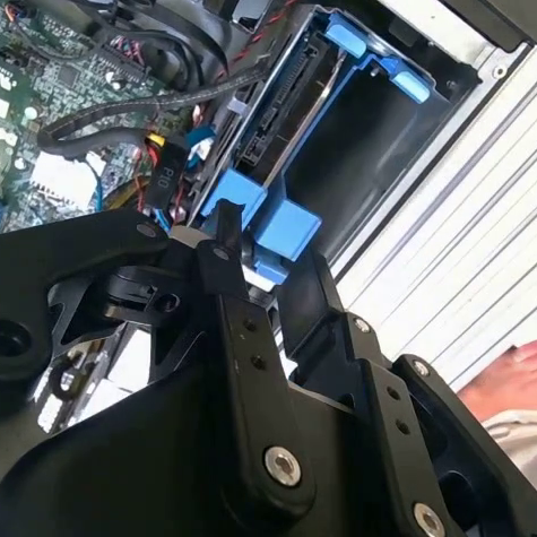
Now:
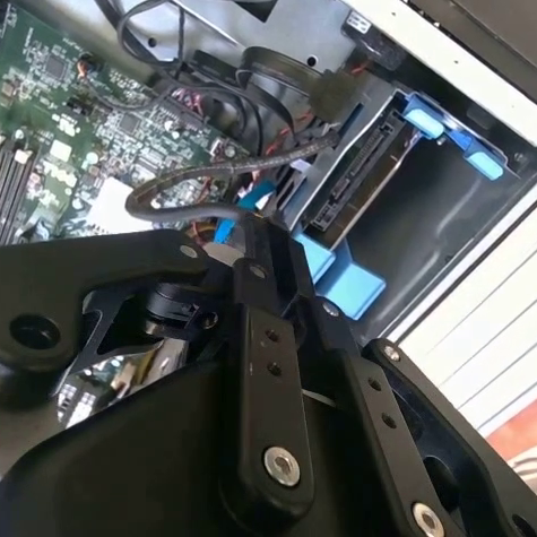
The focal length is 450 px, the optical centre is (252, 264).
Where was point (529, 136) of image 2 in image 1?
[452, 51]
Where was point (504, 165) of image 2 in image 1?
[432, 88]
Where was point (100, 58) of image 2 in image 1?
[30, 2]
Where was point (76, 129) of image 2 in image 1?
[12, 82]
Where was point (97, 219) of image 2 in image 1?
[40, 178]
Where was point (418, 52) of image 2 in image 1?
out of view
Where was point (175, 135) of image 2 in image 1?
[116, 87]
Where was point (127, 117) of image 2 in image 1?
[65, 68]
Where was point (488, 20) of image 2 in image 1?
out of view
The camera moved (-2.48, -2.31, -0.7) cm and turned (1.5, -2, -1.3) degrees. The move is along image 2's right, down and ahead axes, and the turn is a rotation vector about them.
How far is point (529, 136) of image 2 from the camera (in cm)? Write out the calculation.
Same point in image 1: (452, 51)
Lens distortion: small
Corrected for the turn = (452, 51) rotated by (-1.5, 2, 1.3) degrees = (473, 67)
Parallax in y = 67 − 136 = -69 px
Pixels from centre = 67 − 264 = -197 px
Depth = (focal length × move down − pixels from centre × move ahead) / parallax = (450 × (-2.31) − (-197) × (-0.7)) / (-69) = (-1039.5 − 137.9) / (-69) = -1177.4 / (-69) = 17.1 cm
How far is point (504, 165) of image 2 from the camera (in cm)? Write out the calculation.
Same point in image 1: (432, 88)
Lens distortion: small
Corrected for the turn = (432, 88) rotated by (-1.5, 2, 1.3) degrees = (452, 103)
Parallax in y = 103 − 165 = -62 px
Pixels from centre = 103 − 264 = -161 px
Depth = (focal length × move down − pixels from centre × move ahead) / parallax = (450 × (-2.31) − (-161) × (-0.7)) / (-62) = (-1039.5 − 112.7) / (-62) = -1152.2 / (-62) = 18.6 cm
